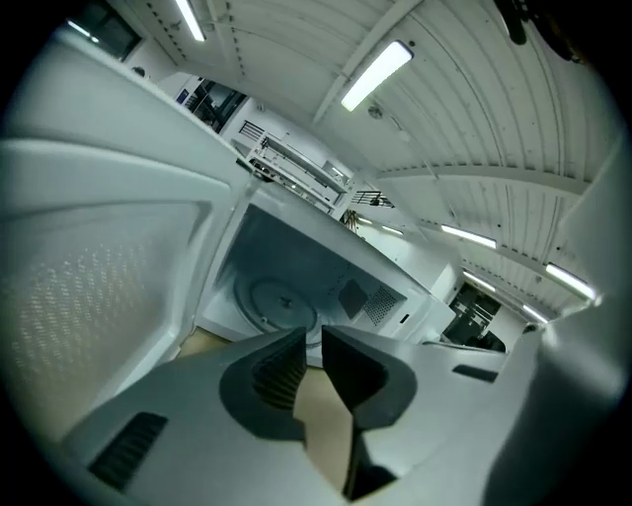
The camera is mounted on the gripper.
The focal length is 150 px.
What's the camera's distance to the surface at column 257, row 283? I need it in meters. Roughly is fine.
The surface at column 257, row 283 sits about 0.3 meters away.
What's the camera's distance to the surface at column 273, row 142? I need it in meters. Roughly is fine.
The surface at column 273, row 142 sits about 2.3 meters away.
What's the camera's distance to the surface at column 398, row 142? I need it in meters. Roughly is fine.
The surface at column 398, row 142 sits about 2.0 meters away.
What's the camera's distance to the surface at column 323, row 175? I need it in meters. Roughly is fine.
The surface at column 323, row 175 sits about 2.7 meters away.
